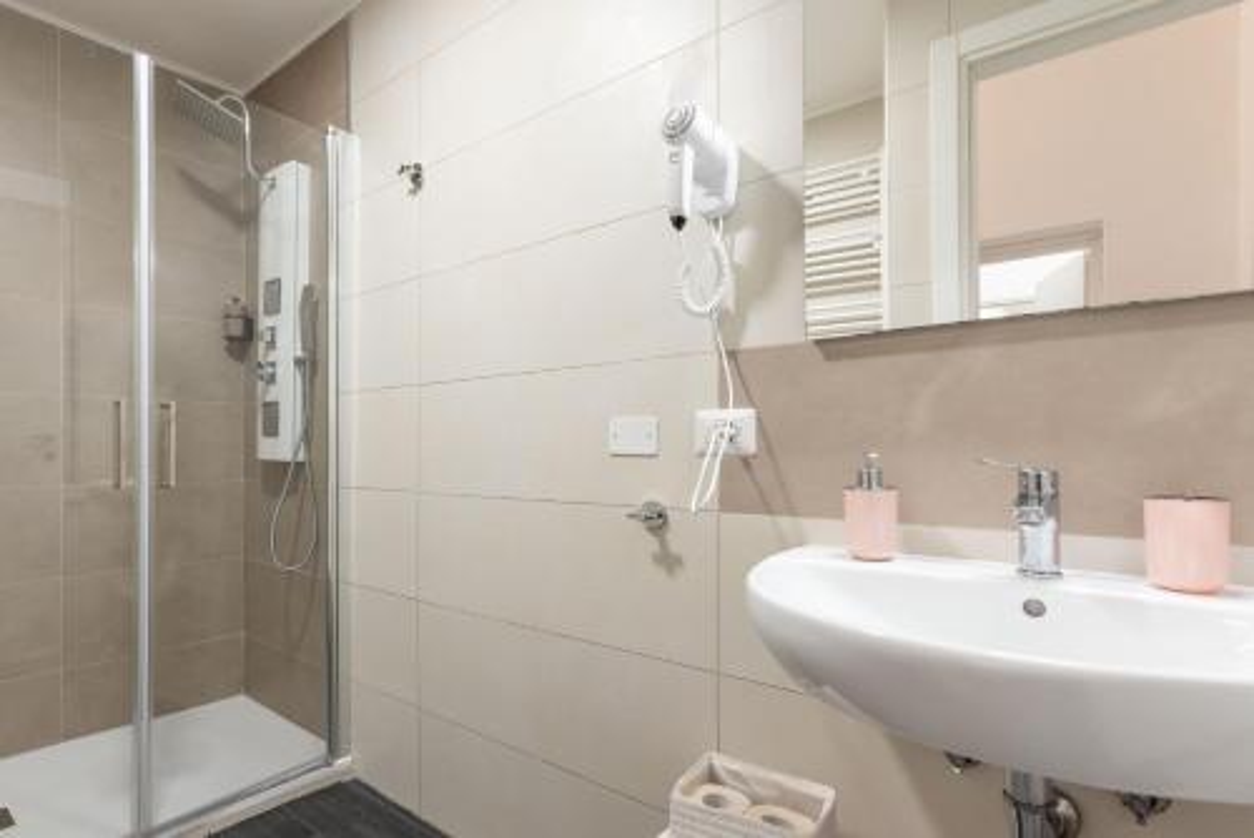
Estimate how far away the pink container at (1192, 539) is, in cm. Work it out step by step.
Endpoints: (1187, 496), (1187, 593)
Real size ≈ 10.8 cm
Size in the image = 593 - 496 = 97 px
Focal length ≈ 640 px
Depth = focal length * real size / size in the image = 640 * 10.8 / 97 = 71.3 cm
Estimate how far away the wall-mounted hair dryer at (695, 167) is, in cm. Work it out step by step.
Endpoints: (696, 105), (707, 221)
Real size ≈ 19.6 cm
Size in the image = sqrt((707 - 696)^2 + (221 - 105)^2) = 117 px
Depth = focal length * real size / size in the image = 640 * 19.6 / 117 = 107.2 cm
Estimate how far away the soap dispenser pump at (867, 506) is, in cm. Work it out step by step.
Endpoints: (871, 451), (871, 561)
Real size ≈ 16.0 cm
Size in the image = 561 - 451 = 110 px
Depth = focal length * real size / size in the image = 640 * 16.0 / 110 = 93.1 cm
